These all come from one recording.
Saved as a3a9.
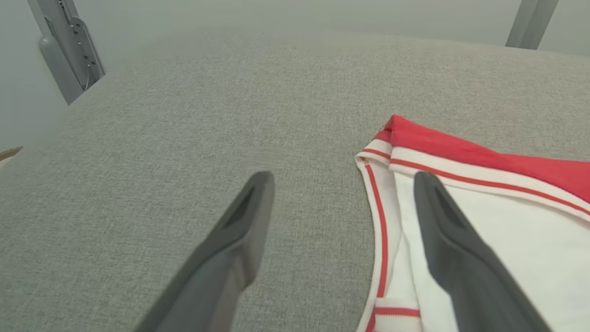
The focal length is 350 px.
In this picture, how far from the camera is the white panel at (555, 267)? ~17.8 cm
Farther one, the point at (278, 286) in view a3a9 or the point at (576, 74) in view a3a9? the point at (576, 74) in view a3a9
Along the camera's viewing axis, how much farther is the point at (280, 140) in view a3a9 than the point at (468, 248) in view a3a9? ~20.7 cm
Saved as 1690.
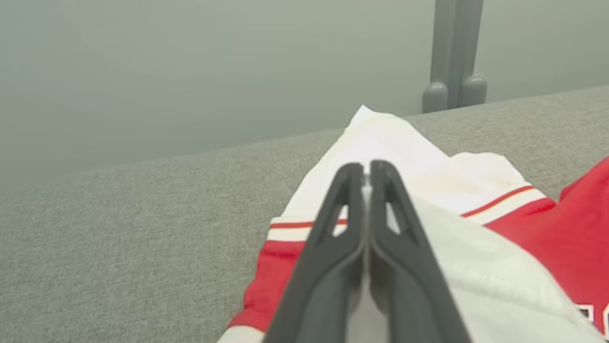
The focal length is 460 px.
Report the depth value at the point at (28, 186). ~35.2 cm
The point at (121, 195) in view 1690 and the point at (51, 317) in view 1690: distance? ~9.9 cm
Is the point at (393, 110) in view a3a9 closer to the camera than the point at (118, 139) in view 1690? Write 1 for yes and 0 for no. 1
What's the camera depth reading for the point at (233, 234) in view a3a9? ~8.2 cm
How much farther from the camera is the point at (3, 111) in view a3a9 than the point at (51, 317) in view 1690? 39.3 cm
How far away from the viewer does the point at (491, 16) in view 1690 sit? ~62.1 cm
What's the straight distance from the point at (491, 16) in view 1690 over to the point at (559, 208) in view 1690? ~47.7 cm
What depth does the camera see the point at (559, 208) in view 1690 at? ~23.2 cm
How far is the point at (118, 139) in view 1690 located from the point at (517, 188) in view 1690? ~53.4 cm
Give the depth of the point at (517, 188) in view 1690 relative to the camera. ~25.8 cm
